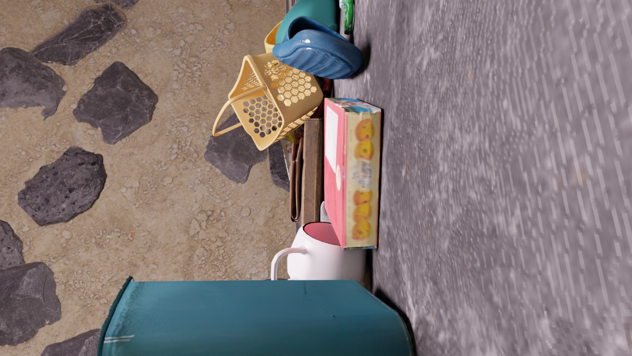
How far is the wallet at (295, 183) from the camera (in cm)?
78.9
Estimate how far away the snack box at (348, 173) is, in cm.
50.5
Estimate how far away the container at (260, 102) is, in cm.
78.6
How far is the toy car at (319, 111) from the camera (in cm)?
86.0
